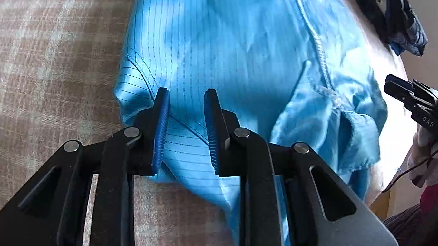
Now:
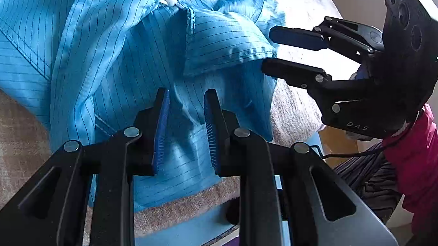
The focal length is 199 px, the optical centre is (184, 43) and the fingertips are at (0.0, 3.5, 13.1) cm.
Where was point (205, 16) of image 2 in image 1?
[361, 127]
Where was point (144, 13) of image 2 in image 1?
[327, 123]
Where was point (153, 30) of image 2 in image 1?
[331, 141]
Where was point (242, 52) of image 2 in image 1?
[369, 160]
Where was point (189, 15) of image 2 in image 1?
[352, 128]
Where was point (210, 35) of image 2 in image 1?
[359, 148]
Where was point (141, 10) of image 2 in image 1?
[327, 122]
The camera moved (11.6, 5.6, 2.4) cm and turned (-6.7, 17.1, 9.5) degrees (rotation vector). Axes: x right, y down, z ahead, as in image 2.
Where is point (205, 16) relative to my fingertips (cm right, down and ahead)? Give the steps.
Match in image 1: (361, 127)
Lens distortion: too large to triangulate
Depth by eye ≈ 14.4 cm
Right of the camera = (x - centre x) * depth / focal length = (205 - 184) * 14.4 / 199 = 1.5 cm
Down from the camera = (y - centre y) * depth / focal length = (16 - 43) * 14.4 / 199 = -2.0 cm
Offset = (right, down, depth) - fingertips = (1.5, -2.0, 14.4) - (0.0, 3.5, 13.1) = (1.5, -5.5, 1.3) cm
Between the fingers? no
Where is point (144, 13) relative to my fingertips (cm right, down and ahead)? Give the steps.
Match in image 1: (327, 123)
Lens distortion: too large to triangulate
Depth by eye ≈ 14.5 cm
Right of the camera = (x - centre x) * depth / focal length = (144 - 184) * 14.5 / 199 = -2.9 cm
Down from the camera = (y - centre y) * depth / focal length = (13 - 43) * 14.5 / 199 = -2.2 cm
Offset = (right, down, depth) - fingertips = (-2.9, -2.2, 14.5) - (0.0, 3.5, 13.1) = (-2.9, -5.7, 1.4) cm
Between the fingers? no
